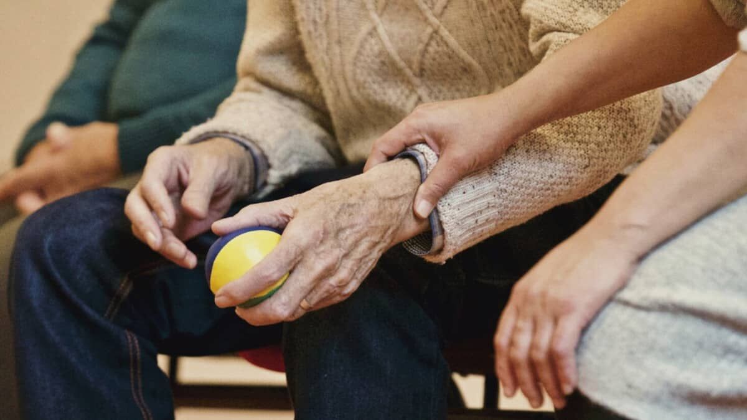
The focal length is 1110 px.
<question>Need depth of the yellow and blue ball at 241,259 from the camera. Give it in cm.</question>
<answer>79.8 centimeters.</answer>
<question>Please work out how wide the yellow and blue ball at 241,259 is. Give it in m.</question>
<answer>0.064 meters.</answer>
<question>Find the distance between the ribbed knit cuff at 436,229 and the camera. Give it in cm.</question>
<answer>87.2 centimeters.</answer>
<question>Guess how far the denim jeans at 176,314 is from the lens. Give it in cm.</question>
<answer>98.9 centimeters.</answer>
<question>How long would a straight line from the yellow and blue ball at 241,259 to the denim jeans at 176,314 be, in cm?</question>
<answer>21.5 centimeters.</answer>
